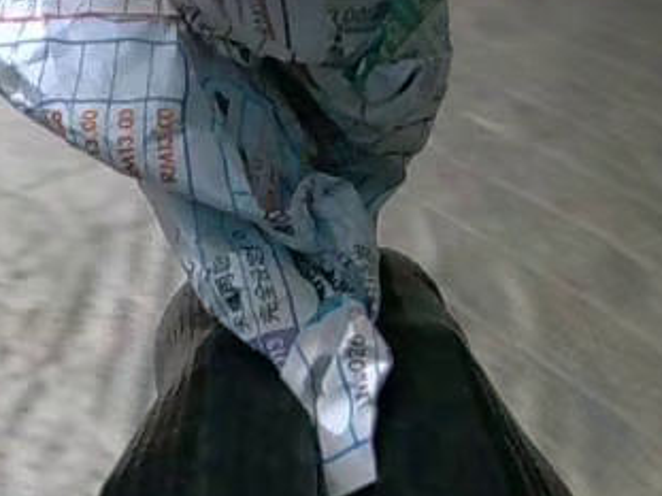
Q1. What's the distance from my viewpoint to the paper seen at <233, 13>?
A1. 6.2 cm

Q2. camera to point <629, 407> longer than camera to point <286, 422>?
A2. yes

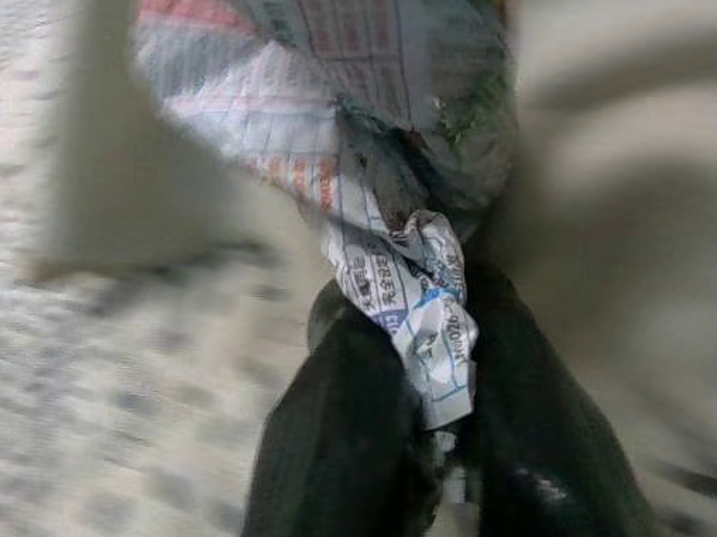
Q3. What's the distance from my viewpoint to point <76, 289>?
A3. 15.8 cm

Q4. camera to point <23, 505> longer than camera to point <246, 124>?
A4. yes

